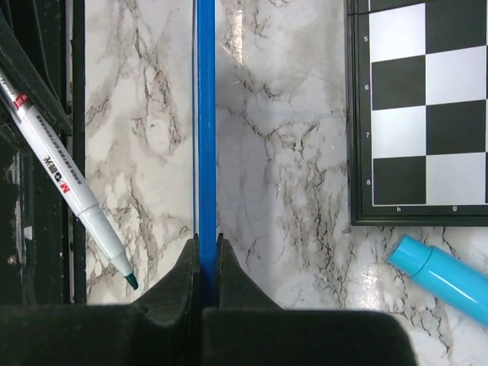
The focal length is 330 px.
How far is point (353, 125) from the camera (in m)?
0.25
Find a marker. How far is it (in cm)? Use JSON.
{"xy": [44, 142], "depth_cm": 12.3}
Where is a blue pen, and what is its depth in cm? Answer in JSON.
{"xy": [437, 271], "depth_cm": 22.9}
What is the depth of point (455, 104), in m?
0.23
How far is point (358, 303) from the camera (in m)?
0.28
